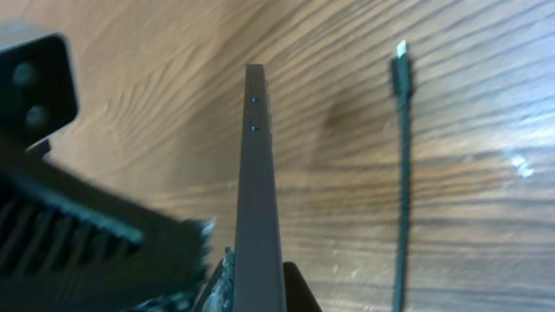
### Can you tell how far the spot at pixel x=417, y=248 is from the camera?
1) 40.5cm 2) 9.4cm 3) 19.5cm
3)

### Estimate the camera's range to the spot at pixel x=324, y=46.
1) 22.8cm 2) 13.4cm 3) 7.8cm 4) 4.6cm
1)

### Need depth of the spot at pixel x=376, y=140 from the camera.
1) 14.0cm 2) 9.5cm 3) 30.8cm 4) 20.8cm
4)

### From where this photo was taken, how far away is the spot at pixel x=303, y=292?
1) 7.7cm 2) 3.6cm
1)

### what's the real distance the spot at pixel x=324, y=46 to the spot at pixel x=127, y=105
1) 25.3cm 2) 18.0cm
1)

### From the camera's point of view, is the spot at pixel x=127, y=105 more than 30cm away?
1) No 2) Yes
2)

